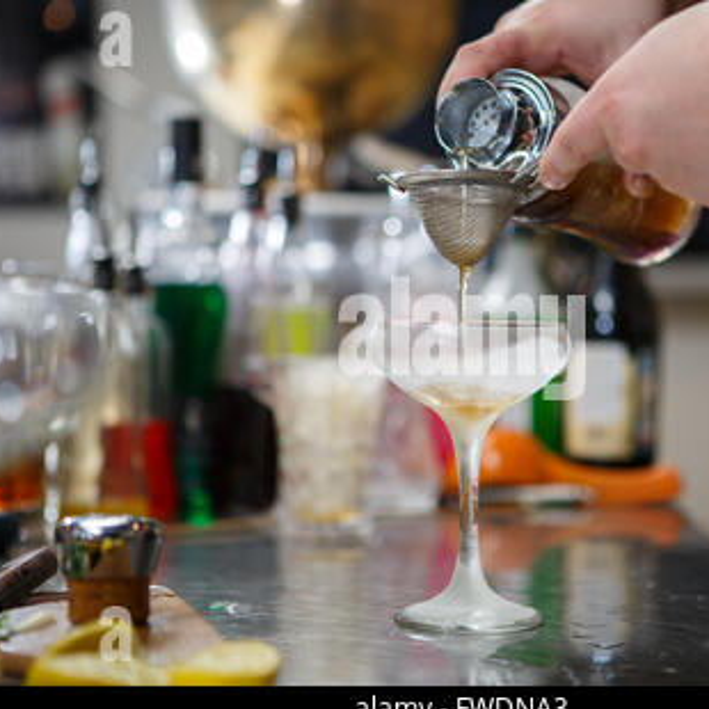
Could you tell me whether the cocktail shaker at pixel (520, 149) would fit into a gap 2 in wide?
no
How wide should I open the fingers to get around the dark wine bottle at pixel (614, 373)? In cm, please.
about 7 cm
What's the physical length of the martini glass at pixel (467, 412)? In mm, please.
about 155 mm
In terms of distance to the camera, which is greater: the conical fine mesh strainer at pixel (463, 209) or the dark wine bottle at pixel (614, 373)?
the dark wine bottle
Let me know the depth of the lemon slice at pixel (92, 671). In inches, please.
about 30 in
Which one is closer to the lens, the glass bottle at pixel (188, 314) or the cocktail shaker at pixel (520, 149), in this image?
the cocktail shaker
